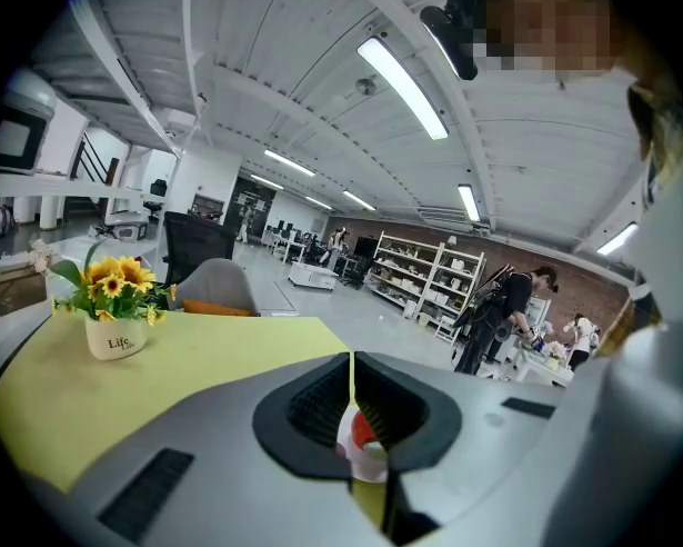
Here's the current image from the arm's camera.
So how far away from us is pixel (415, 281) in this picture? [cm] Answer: About 425.8 centimetres from the camera.
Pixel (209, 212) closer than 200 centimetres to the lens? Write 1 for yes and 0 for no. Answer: 0
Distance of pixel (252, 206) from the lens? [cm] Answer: Looks like 467.5 centimetres.
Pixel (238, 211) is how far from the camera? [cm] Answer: 451.4 centimetres, roughly.
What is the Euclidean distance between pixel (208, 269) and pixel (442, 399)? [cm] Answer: I'd say 106.1 centimetres.
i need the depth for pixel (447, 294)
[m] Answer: 3.727 metres.
